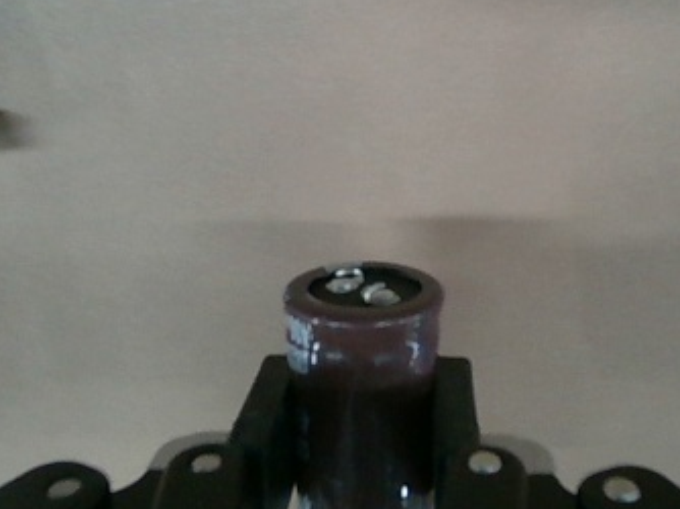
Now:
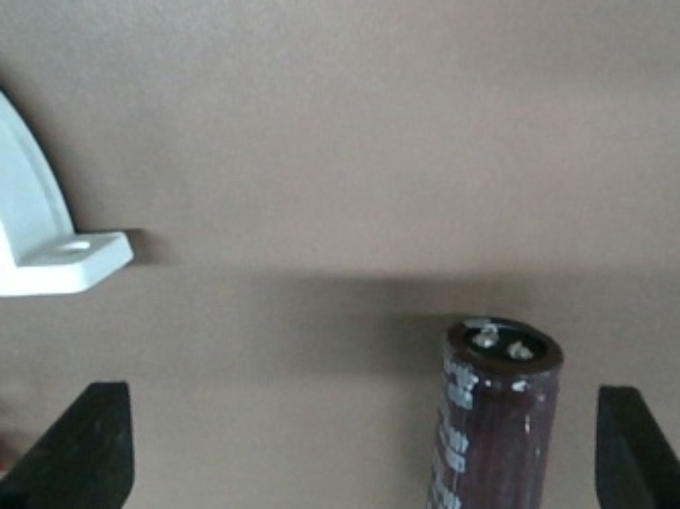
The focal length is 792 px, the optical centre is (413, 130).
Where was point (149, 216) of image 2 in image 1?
[11, 97]
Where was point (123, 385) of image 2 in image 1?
on the gripper
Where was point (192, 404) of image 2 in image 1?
[80, 301]
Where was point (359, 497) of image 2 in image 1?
hidden
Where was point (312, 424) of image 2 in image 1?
[209, 317]
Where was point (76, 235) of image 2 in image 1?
out of view
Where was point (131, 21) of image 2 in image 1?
out of view
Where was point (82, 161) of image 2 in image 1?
out of view
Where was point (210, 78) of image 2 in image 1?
out of view
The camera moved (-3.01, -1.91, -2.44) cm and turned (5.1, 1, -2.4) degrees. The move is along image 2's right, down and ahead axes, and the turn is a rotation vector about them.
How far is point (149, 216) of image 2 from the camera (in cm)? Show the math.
Same point in image 1: (11, 97)
Lens distortion: small
Corrected for the turn = (11, 97) rotated by (-5.1, -1, 2.4) degrees = (-6, 150)
Parallax in x = -6 - 149 = -155 px
Pixels from centre = -6 - 413 = -419 px
Depth = (focal length * move right - pixels from centre * move ahead) / parallax = (792 * (-3.01) - (-419) * (-2.44)) / (-155) = (-2383.92 - 1022.36) / (-155) = -3406.28 / (-155) = 22.0 cm
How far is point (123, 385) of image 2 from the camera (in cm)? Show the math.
Same point in image 1: it moves with the camera, so can't triangulate
Depth ≈ 14.8 cm
